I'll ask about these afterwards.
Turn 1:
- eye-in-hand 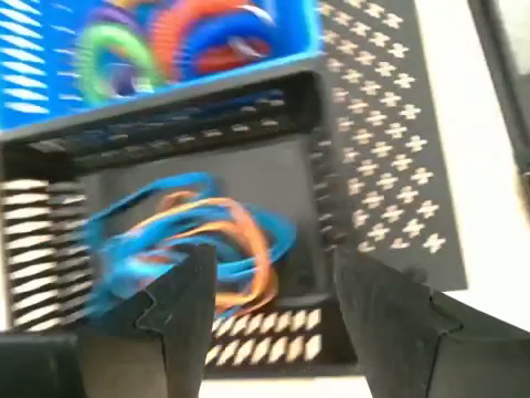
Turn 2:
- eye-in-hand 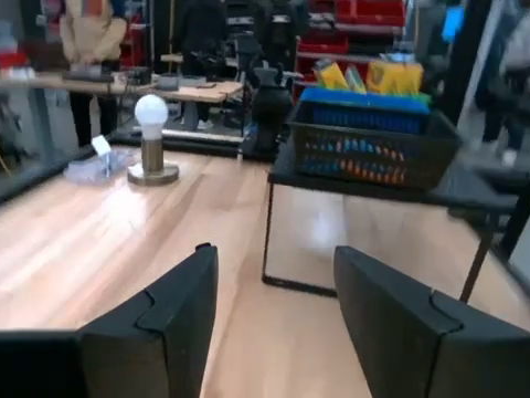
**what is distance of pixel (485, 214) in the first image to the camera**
It's about 11.4 inches away.

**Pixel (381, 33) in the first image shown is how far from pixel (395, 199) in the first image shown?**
I get 5.7 inches.

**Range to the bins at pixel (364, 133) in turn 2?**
Roughly 13.1 inches from the viewpoint.

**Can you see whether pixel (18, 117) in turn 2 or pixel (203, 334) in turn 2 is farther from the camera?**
Pixel (18, 117) in turn 2 is more distant.

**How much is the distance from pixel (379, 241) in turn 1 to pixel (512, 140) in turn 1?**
It's about 5.2 inches.

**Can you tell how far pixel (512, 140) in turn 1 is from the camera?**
11.6 inches.

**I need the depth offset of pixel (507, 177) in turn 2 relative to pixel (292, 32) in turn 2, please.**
9.3 inches more distance.

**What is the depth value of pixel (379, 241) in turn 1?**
Maybe 11.8 inches.

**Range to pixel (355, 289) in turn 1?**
Close to 3.6 inches.

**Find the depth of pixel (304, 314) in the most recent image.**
It's 14.5 inches away.

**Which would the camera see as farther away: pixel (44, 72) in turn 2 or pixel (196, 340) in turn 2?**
Pixel (44, 72) in turn 2 sits farther back.

